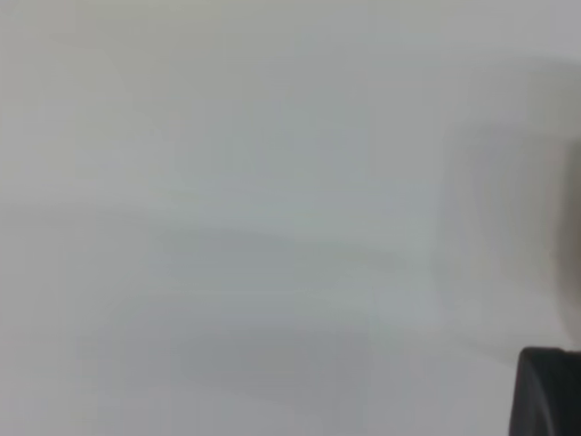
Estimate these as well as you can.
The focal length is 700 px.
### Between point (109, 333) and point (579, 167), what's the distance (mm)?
Roughly 292 mm.

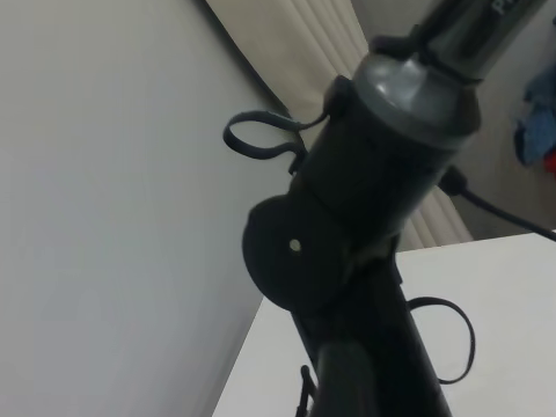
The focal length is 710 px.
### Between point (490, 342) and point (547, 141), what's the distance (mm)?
Roughly 604 mm.

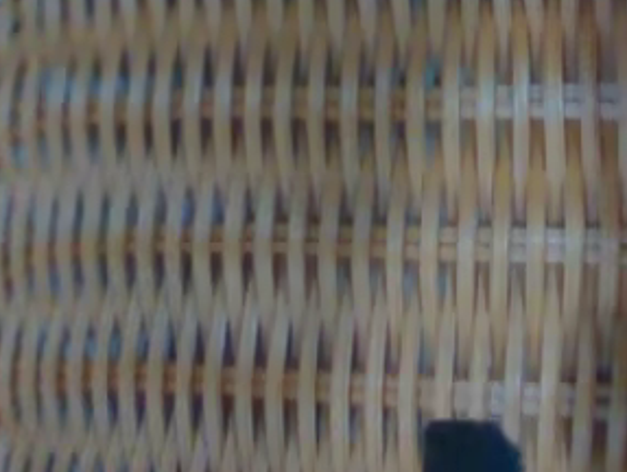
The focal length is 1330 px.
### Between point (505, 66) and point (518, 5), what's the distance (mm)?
Roughly 11 mm.

